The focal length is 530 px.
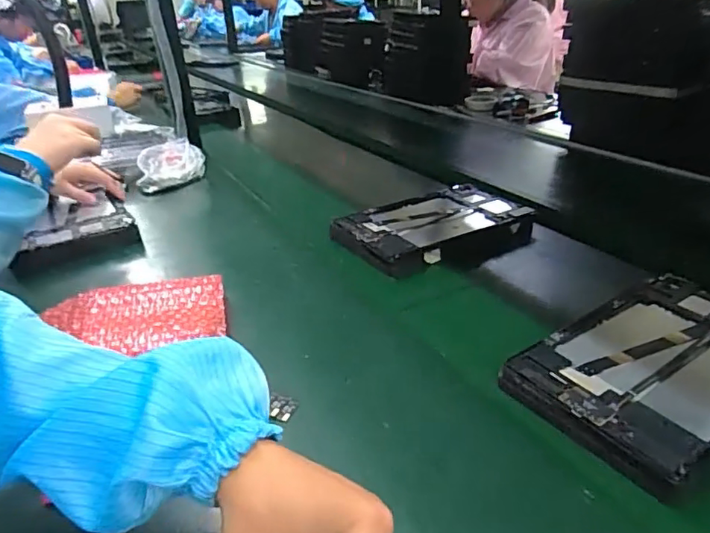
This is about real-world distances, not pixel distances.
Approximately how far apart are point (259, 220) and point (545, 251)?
0.418m

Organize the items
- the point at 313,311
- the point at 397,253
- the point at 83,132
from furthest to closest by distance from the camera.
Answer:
1. the point at 83,132
2. the point at 397,253
3. the point at 313,311

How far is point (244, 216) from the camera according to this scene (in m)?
0.835

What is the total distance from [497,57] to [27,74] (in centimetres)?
154.8

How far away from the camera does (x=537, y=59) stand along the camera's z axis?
5.314ft

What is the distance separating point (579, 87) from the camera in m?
1.003

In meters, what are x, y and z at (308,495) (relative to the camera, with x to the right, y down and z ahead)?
(-0.021, 0.107, 0.247)

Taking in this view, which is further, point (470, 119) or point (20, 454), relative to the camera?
point (470, 119)

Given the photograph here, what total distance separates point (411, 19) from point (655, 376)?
4.247ft

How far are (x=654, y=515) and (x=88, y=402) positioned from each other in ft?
1.087

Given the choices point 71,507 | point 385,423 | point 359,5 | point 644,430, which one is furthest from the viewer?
point 359,5

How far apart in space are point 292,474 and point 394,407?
174 mm

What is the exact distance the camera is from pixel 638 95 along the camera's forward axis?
929 mm

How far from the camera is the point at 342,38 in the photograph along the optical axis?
1.873 metres

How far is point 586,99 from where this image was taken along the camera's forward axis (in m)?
1.001

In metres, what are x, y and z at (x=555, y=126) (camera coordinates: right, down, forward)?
(0.464, -0.322, 1.178)

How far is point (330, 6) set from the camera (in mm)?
2310

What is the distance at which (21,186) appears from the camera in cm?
61.3

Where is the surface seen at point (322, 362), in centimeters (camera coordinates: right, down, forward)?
(-2.8, 8.5, 47.1)

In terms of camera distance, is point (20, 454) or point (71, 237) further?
point (71, 237)

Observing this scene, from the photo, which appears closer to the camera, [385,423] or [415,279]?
[385,423]

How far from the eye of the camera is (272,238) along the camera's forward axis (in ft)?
2.390

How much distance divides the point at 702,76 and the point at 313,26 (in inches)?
59.28
